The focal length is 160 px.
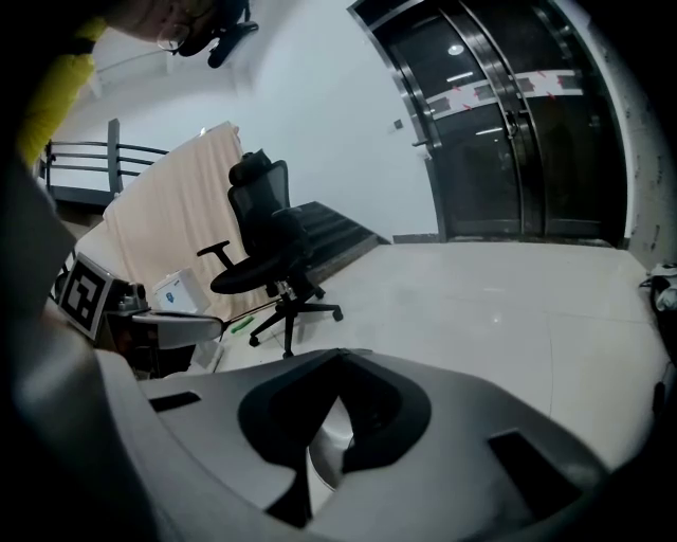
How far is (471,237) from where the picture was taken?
4.508ft

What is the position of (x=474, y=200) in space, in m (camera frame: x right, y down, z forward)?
(1.311, -0.678, 1.213)

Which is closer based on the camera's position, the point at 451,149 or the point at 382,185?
the point at 451,149

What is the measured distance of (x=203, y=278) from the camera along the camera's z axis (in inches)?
47.78

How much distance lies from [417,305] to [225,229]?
1.662 meters

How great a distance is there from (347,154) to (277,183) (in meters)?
1.375

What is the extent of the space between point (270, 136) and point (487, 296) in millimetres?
3928

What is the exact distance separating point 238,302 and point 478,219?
2.540m

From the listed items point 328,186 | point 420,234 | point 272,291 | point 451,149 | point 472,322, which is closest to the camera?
point 472,322

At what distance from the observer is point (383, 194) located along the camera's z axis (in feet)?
5.772

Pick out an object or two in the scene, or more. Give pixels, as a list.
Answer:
- bin (323, 450)

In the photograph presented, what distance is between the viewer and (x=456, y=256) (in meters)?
1.180

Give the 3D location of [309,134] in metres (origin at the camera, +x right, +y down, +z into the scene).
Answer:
(-0.462, -2.054, 1.982)

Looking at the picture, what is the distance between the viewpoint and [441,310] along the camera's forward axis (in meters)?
0.750

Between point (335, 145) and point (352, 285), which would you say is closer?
point (352, 285)

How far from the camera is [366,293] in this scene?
1.165 m

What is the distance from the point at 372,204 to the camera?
1.934 m

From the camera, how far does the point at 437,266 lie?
116.2 centimetres
